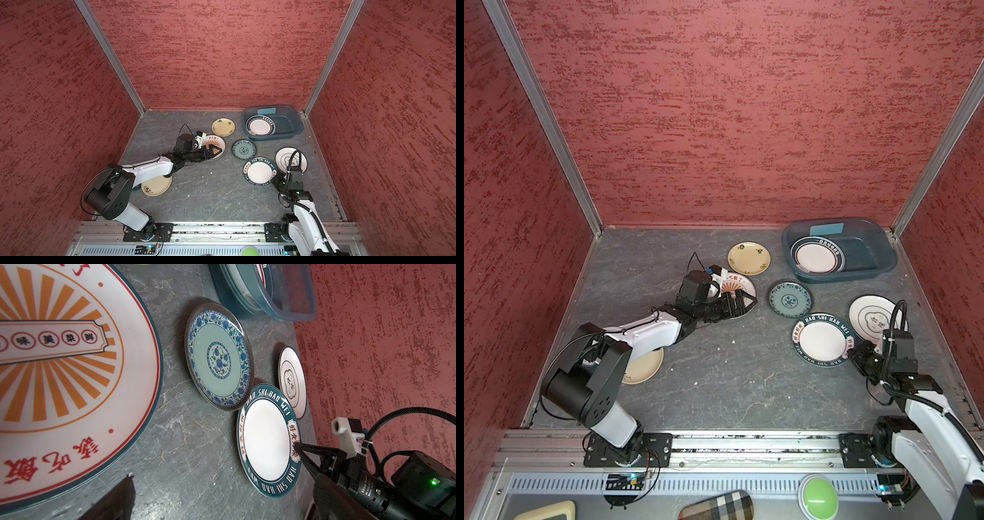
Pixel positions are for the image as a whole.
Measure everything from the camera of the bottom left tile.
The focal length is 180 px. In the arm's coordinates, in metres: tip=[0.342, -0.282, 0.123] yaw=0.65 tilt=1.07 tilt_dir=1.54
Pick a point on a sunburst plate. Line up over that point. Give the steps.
Sunburst plate: pixel (37, 361)
Going straight down, the gripper lands at: (126, 466)
Error right in the picture ≈ -0.073 m
Error up in the picture ≈ 0.072 m
Picture right, in the arm's axes = (cos(yaw), sin(yaw)) = (cos(0.65), sin(0.65)) = (0.796, 0.605)
Picture up, in the arm's axes = (-sin(yaw), cos(yaw)) = (-0.605, 0.796)
Move = error right × picture right + error up × picture up = -0.073 × (0.796, 0.605) + 0.072 × (-0.605, 0.796) = (-0.102, 0.013) m
New position = tip + move = (0.342, -0.282) + (-0.102, 0.013) = (0.240, -0.269) m
Distance to move = √((-0.102)² + 0.013²) = 0.103 m
Already lined up (within 0.02 m)? 0.103 ≥ 0.02, so no
